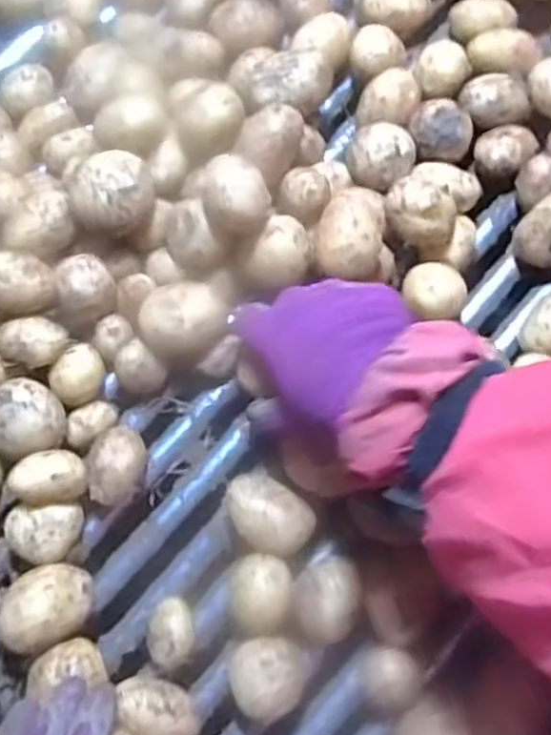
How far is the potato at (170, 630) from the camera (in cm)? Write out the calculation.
Opposite edges: (170, 597), (170, 672)
Real size ≈ 4.7 cm
Size in pixels = 672 - 597 = 75 px
Focal length ≈ 720 px
Depth = focal length * real size / size in pixels = 720 * 4.7 / 75 = 45.1 cm
